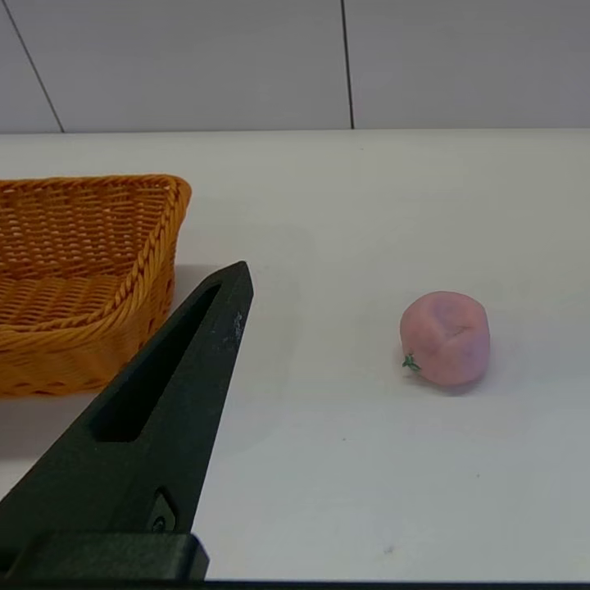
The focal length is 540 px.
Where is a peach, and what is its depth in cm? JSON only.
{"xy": [444, 326], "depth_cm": 37.4}
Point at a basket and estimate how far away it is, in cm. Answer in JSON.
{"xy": [25, 263], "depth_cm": 49.9}
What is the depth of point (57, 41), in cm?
65.5
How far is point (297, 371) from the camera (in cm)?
41.1
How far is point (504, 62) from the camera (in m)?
0.651
